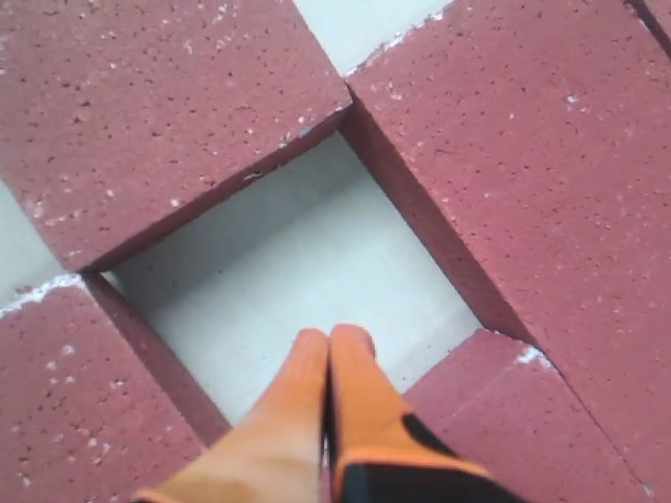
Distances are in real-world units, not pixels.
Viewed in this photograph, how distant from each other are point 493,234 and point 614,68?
0.085 meters

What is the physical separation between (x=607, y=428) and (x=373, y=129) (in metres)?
0.146

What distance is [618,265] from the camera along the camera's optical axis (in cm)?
20.5

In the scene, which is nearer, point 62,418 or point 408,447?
point 408,447

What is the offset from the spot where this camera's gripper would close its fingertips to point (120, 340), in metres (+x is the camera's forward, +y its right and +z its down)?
(0.058, -0.073, 0.006)

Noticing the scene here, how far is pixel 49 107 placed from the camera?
182mm

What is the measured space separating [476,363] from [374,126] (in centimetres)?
10.8

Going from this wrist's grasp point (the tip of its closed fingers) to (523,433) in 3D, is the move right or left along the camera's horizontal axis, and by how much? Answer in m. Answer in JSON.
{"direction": "right", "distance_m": 0.071}

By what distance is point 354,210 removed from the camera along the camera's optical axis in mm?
242

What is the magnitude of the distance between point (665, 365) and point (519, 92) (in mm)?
121

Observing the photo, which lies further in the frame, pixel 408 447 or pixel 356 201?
pixel 356 201

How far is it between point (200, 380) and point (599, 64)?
21.3 centimetres

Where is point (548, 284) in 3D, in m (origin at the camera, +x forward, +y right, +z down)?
(0.201, 0.083, 0.022)

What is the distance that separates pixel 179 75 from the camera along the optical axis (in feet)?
0.615

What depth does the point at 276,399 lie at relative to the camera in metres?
0.084

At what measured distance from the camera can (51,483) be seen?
174 millimetres

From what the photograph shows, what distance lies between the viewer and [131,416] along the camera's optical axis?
0.583ft

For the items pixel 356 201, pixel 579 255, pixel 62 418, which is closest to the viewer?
pixel 62 418

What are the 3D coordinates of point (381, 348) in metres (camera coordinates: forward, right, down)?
(0.241, 0.022, 0.056)

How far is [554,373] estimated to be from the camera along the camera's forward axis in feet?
0.652

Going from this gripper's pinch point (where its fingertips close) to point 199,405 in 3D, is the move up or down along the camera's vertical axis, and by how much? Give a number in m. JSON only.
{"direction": "down", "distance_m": 0.038}

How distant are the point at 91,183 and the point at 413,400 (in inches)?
6.15

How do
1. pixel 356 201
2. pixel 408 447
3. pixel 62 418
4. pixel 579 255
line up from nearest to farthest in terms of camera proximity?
pixel 408 447 → pixel 62 418 → pixel 579 255 → pixel 356 201

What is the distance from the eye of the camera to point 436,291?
24.6cm

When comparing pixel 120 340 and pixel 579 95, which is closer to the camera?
pixel 120 340

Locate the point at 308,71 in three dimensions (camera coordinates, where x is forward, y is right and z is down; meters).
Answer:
(0.193, -0.010, -0.059)

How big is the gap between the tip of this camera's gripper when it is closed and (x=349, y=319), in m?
0.119
